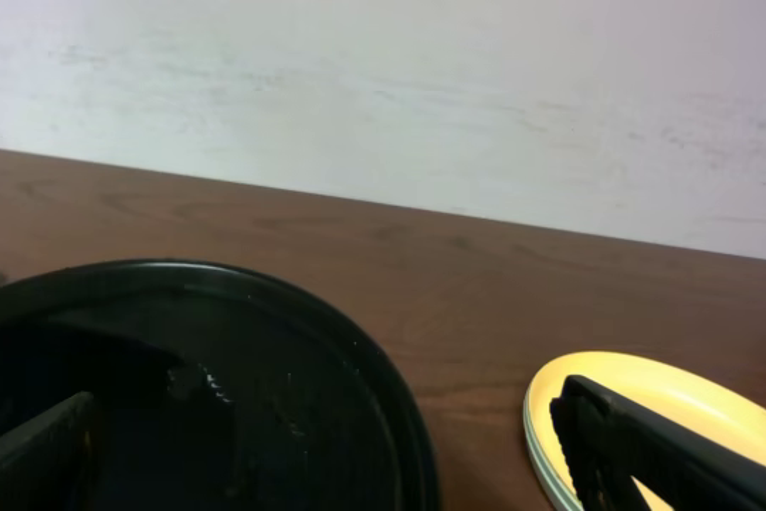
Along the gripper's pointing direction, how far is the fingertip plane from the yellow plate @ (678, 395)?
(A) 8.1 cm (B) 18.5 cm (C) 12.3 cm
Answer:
B
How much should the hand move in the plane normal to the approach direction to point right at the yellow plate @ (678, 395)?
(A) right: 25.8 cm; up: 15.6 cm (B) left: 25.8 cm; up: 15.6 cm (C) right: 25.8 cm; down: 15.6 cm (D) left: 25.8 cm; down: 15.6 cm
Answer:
C
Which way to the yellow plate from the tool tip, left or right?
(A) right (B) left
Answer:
A
